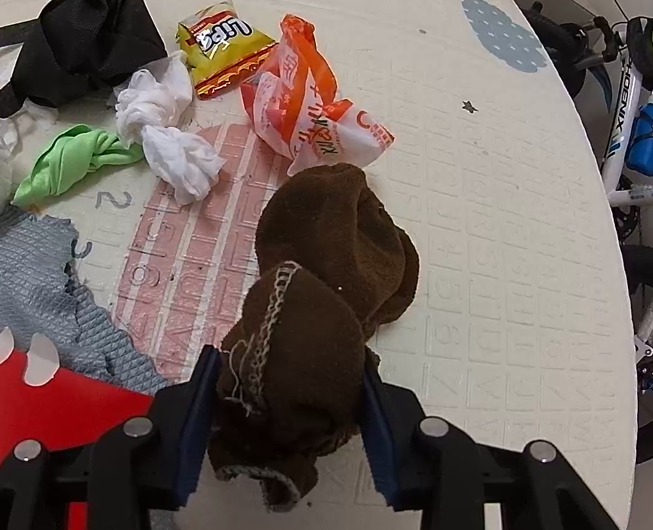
Give me the range from the camera to the spot at [186, 484]. Give it in centimeters.
Answer: 6.6 cm.
Depth check: which is nearer the camera, the spot at [257, 18] or the spot at [539, 280]?
Answer: The spot at [539, 280].
Tell me the distance from the camera to the spot at [368, 154]. Give it in centimeters.
Answer: 16.5 cm.
